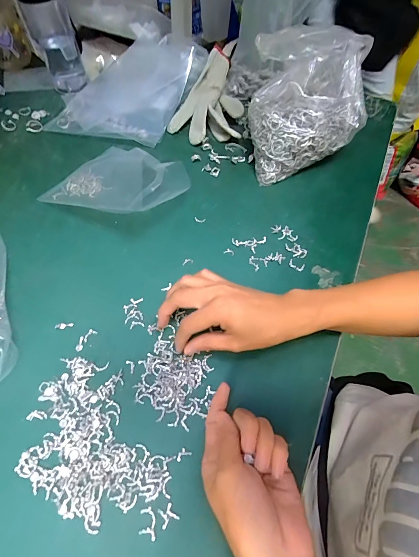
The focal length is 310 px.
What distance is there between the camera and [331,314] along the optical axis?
11.88 inches

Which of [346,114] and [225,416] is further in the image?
[346,114]

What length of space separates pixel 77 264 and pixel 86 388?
152 mm

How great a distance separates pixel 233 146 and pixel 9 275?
0.383 metres

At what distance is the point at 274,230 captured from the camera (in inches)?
16.73

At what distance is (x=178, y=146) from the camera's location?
1.672ft

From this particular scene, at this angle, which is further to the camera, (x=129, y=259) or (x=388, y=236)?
(x=388, y=236)

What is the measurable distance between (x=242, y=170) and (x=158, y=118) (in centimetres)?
17.1

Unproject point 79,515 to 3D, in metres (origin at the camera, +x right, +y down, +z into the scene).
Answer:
(-0.106, 0.194, 0.261)

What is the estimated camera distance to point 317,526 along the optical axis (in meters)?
0.335

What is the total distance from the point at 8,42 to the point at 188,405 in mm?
698

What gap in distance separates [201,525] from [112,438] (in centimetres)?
10.4

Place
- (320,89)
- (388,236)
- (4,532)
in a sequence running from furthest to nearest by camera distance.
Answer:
(388,236) > (320,89) > (4,532)

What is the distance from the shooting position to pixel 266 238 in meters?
0.416

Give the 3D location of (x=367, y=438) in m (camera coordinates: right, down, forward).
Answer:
(0.159, 0.161, 0.318)

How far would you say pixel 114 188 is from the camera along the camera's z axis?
0.447 meters

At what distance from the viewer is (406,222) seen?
1.480 meters

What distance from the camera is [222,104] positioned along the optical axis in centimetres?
54.0

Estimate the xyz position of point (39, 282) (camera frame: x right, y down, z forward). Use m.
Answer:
(-0.200, 0.004, 0.365)

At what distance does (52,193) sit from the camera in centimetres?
43.3

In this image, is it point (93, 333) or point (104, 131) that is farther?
point (104, 131)

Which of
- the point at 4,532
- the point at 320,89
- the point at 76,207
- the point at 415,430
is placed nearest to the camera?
the point at 415,430

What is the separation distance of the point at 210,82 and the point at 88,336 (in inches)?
18.60
